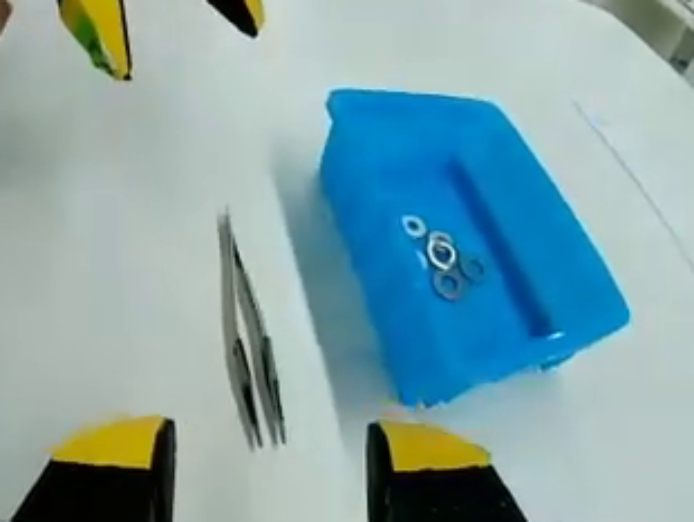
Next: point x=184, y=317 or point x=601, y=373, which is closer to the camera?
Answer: Point x=184, y=317.
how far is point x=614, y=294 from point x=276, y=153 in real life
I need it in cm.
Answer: About 20.7 centimeters.
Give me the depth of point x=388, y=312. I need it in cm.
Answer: About 20.9 centimeters.
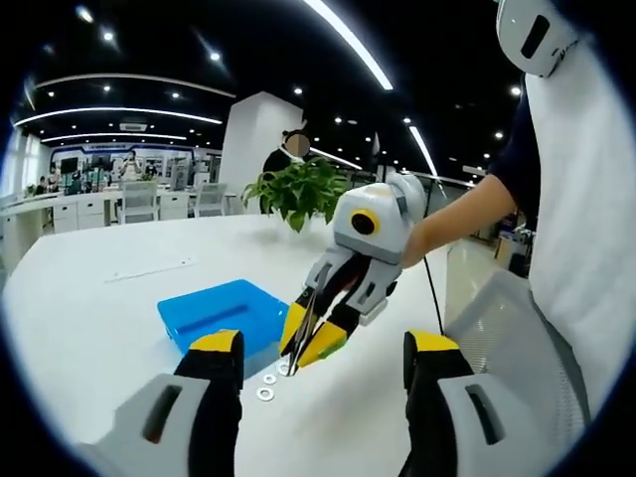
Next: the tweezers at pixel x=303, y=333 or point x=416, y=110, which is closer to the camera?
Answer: The tweezers at pixel x=303, y=333.
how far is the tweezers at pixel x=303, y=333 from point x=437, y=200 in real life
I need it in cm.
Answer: About 591.8 centimeters.
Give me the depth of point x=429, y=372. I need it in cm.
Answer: About 6.4 centimeters.
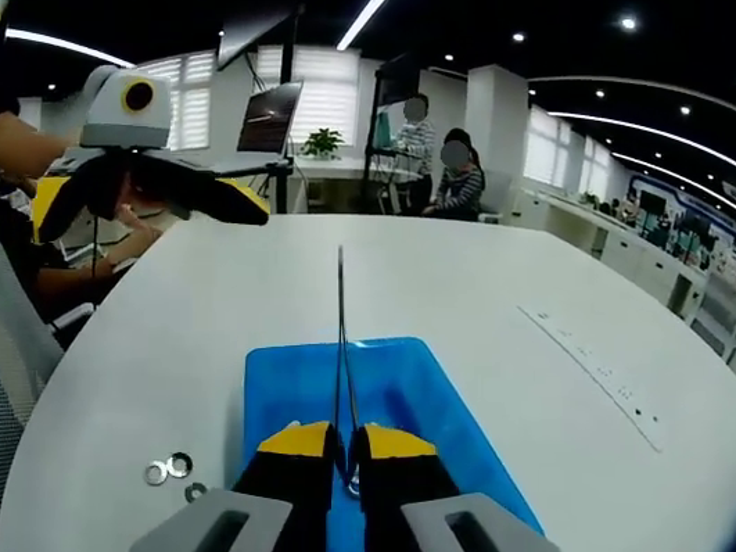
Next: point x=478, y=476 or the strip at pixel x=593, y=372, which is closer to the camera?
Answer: Point x=478, y=476.
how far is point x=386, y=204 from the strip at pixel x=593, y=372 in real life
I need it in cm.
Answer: About 216.5 centimeters.
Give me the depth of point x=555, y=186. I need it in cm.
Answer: About 460.1 centimeters.
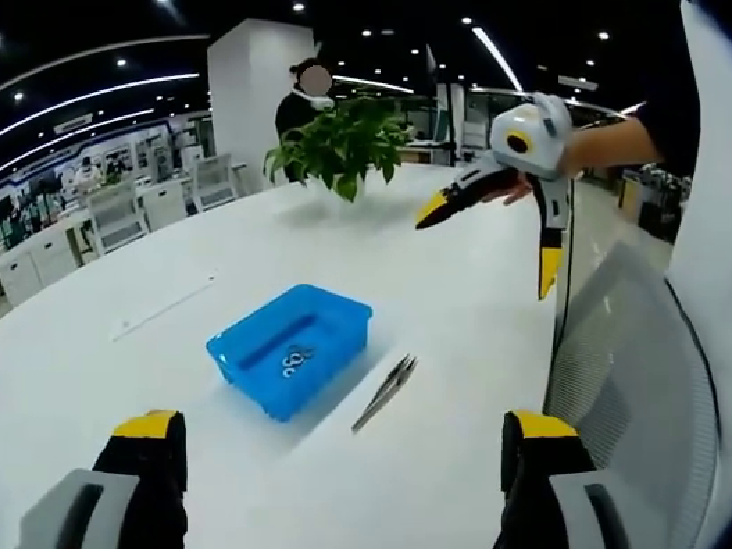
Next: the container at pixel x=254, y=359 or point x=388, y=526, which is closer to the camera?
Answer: Point x=388, y=526.
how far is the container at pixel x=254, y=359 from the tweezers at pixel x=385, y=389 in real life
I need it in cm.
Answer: About 16.2 centimeters.
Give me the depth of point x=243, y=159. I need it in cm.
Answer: About 302.8 centimeters.
